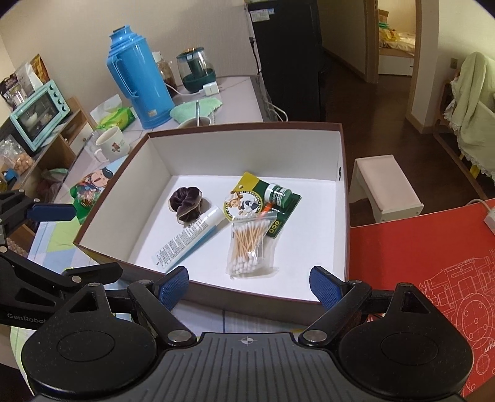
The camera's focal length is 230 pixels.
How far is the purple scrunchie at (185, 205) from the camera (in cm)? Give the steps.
Physical span: about 5.5 cm
Edges: (174, 212), (202, 194)
Apparent span = sqrt((202 - 174)^2 + (212 - 194)^2) = 33 px
Distance = focal length * physical span / apparent span = 230 * 5.5 / 33 = 38.3 cm
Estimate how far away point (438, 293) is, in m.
0.292
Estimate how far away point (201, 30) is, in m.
0.911
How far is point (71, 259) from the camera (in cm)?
39.7
